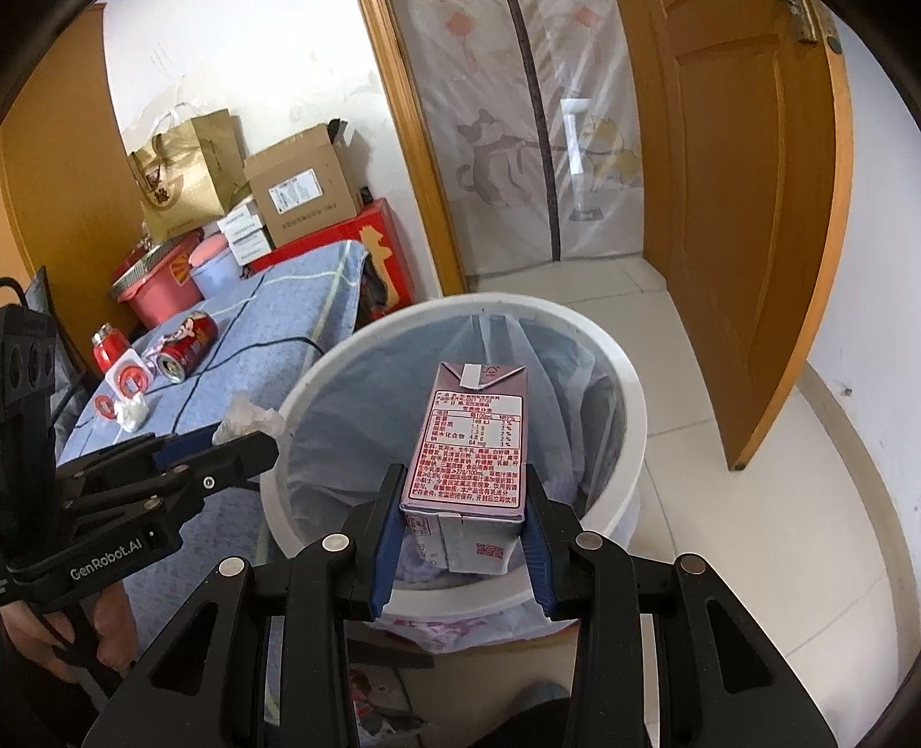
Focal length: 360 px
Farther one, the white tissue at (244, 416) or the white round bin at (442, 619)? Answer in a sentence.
Between the white tissue at (244, 416) and the white round bin at (442, 619), the greater distance from the camera belongs to the white tissue.
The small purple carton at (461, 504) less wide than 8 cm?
Yep.
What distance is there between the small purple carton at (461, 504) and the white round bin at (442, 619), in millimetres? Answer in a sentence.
The distance separating the small purple carton at (461, 504) and the white round bin at (442, 619) is roughly 68 mm.
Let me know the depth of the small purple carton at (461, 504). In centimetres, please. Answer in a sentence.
In camera coordinates, the small purple carton at (461, 504) has a depth of 10 cm.
